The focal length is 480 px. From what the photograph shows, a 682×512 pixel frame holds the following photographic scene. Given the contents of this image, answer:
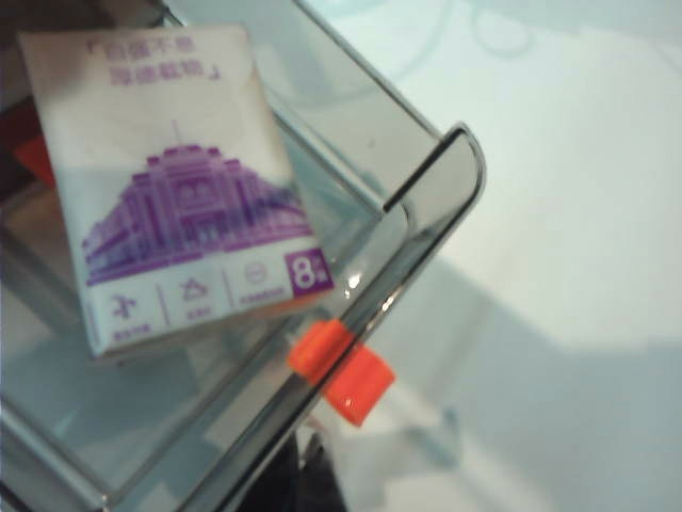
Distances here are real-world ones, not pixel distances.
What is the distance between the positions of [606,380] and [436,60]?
191 mm

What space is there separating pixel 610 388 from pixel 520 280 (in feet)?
0.22

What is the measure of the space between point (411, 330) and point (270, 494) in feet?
0.46

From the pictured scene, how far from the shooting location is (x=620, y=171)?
11.59 inches

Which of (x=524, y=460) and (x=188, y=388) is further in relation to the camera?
(x=524, y=460)

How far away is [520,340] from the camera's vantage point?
0.23m

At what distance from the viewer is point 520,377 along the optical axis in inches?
8.77

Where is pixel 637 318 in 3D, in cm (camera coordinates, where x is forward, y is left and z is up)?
(25.8, -15.3, -3.2)

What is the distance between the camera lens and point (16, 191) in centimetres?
17.6

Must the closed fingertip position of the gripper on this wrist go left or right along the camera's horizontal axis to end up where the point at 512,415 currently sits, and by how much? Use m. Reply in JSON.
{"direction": "right", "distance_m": 0.081}

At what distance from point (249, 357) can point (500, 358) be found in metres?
0.11

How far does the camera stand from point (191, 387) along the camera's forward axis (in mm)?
176

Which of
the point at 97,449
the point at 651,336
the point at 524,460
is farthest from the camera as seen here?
the point at 651,336

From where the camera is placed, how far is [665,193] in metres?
0.30

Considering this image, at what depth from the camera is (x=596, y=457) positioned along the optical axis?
22.1cm

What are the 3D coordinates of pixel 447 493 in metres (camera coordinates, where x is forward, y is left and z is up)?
(0.193, -0.039, -0.094)

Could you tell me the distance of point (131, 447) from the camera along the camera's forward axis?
0.16m

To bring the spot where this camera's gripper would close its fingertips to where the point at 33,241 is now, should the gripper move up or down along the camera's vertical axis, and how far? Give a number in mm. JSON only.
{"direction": "up", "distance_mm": 44}

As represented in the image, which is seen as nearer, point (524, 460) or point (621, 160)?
point (524, 460)

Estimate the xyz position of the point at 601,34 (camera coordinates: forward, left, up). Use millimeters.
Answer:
(337, -174, 154)

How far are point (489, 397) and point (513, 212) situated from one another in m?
0.10

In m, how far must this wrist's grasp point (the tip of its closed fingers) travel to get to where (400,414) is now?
0.11

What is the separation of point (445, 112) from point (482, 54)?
0.181 ft

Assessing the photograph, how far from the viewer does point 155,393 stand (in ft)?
0.56

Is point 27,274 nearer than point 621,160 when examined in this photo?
Yes

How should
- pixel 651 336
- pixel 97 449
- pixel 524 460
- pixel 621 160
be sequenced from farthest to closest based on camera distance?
pixel 621 160 → pixel 651 336 → pixel 524 460 → pixel 97 449

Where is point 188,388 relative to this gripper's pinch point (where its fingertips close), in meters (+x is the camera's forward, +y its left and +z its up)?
(0.080, 0.049, -0.010)
